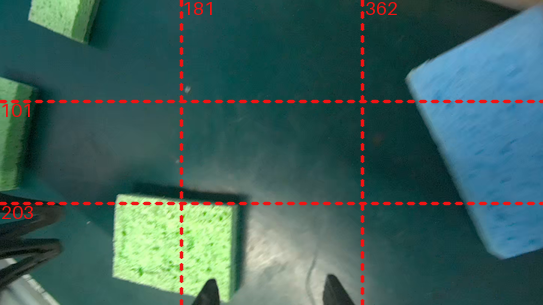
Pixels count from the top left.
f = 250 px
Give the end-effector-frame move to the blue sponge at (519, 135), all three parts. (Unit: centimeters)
15.2cm to the right; 2.6cm up; 7.3cm forward.

